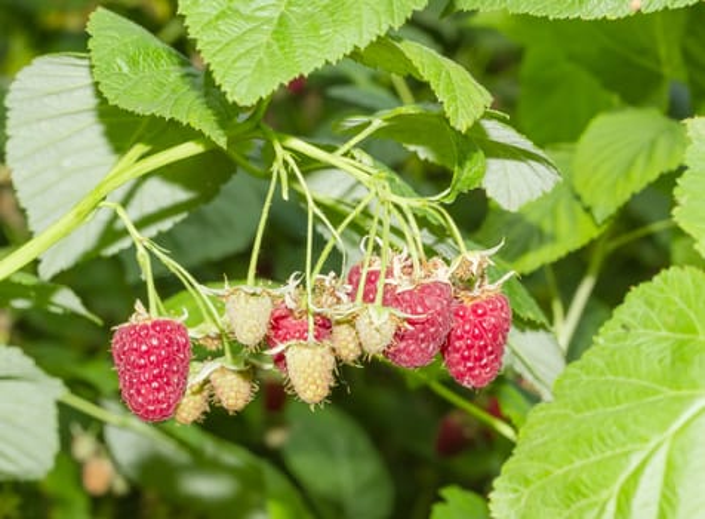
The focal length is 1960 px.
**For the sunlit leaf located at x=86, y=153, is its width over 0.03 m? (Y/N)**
Y

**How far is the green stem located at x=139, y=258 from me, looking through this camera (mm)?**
462

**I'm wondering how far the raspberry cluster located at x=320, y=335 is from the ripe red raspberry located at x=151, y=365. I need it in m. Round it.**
0.04

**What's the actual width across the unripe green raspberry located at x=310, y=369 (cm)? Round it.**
1

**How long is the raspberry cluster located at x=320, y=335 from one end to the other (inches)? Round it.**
4

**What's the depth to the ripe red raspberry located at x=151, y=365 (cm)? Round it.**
45

